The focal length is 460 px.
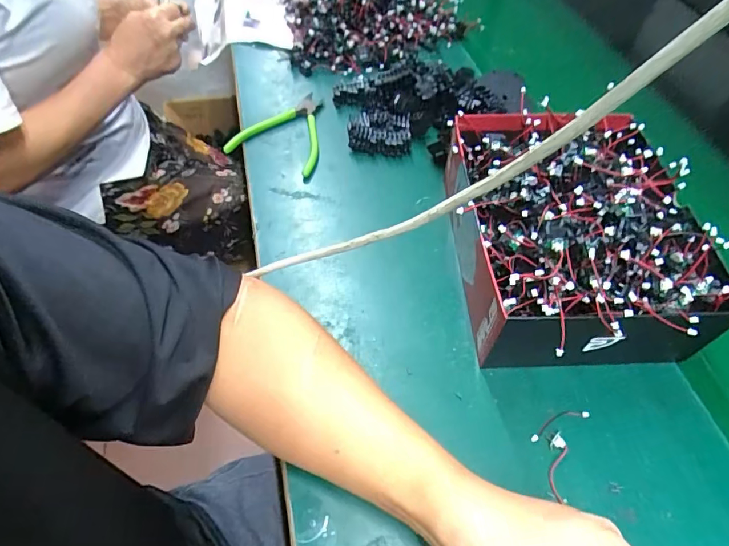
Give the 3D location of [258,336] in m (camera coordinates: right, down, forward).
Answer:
(-0.074, 0.045, 0.326)

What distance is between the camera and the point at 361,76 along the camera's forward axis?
59.8 cm

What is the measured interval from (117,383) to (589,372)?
364 millimetres

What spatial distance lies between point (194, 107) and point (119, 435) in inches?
48.91

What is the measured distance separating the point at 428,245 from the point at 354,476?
250 millimetres

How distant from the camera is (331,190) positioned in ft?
1.700

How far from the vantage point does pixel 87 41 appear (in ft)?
1.814

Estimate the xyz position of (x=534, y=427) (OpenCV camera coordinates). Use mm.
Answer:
(137, 124, 370)

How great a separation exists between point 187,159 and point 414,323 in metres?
0.632

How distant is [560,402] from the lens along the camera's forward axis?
0.382m

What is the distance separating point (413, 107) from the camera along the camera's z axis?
551 millimetres

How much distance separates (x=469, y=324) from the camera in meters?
0.427

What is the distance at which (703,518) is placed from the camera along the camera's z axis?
333mm

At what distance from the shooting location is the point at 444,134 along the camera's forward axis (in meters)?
0.525

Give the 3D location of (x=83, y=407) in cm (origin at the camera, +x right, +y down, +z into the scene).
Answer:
(-15.9, 7.6, 26.6)

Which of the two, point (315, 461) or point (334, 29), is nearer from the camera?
point (315, 461)

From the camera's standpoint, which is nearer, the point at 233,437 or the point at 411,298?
the point at 411,298

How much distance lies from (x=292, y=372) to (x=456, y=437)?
146 millimetres

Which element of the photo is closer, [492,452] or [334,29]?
[492,452]

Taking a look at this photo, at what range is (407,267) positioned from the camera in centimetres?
46.1

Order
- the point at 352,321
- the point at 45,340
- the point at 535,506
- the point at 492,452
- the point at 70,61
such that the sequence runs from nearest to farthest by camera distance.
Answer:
the point at 45,340 → the point at 535,506 → the point at 492,452 → the point at 352,321 → the point at 70,61

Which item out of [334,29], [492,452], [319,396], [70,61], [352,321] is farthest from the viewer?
[334,29]

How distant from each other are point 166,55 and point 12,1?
0.513 feet
